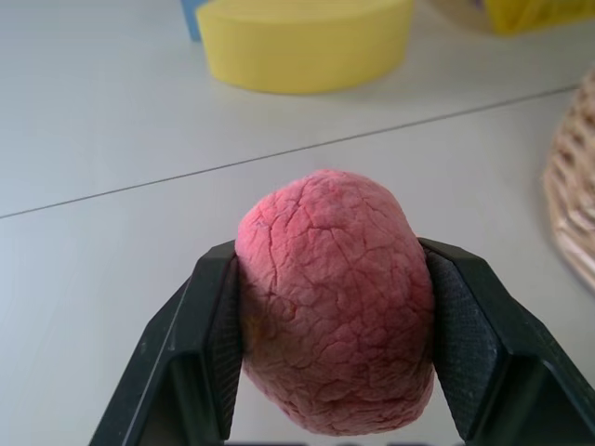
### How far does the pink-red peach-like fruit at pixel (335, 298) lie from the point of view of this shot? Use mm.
71

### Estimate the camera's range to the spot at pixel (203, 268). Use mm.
74

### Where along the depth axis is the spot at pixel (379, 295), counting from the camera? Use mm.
72

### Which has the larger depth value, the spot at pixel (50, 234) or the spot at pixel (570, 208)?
spot at pixel (50, 234)

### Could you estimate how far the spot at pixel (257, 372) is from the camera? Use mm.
81

